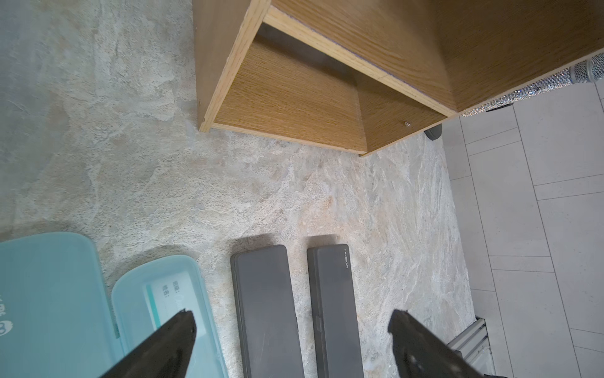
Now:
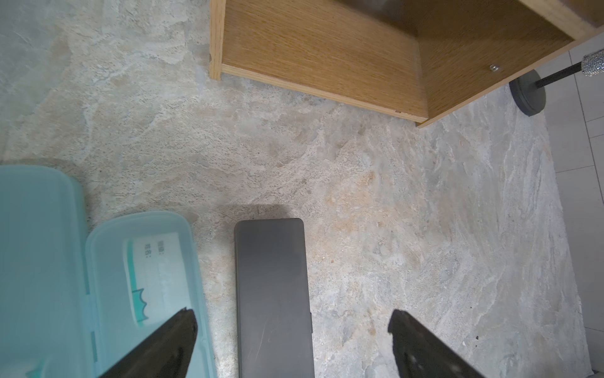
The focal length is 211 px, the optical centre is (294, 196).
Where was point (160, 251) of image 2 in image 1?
[176, 290]
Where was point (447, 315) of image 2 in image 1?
[387, 298]
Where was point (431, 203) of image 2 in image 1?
[372, 216]
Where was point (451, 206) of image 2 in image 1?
[386, 216]
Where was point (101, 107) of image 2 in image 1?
[104, 167]
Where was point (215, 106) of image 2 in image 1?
[205, 156]
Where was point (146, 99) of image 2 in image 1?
[144, 155]
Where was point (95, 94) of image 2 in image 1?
[97, 155]
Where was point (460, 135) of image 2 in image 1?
[389, 160]
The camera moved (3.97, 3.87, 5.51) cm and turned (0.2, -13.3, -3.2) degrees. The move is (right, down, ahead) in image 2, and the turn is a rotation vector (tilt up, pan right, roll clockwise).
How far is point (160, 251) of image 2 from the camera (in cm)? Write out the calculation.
In image 1: (176, 290)
Lens distortion: small, but non-square pixels can throw off triangulation
Estimated depth ≈ 17.2 cm
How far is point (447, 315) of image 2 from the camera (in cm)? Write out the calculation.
In image 1: (387, 298)
Lens distortion: small, but non-square pixels can throw off triangulation
Estimated depth ≈ 29.7 cm
